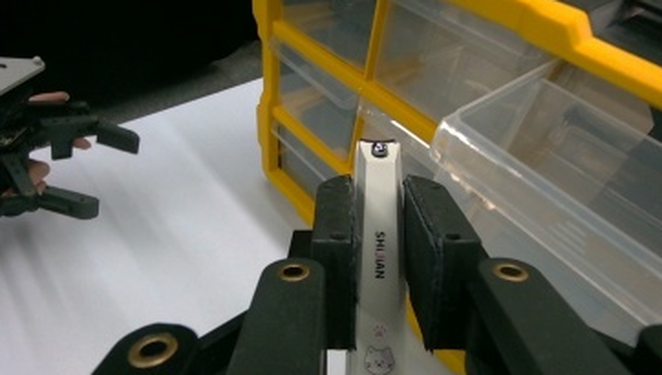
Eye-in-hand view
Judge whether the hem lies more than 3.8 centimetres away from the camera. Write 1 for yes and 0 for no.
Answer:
No hem in view, so I can't say.
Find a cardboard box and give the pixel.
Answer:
I can't answer that: there isn't a cardboard box in the photo.
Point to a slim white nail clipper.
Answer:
(377,247)
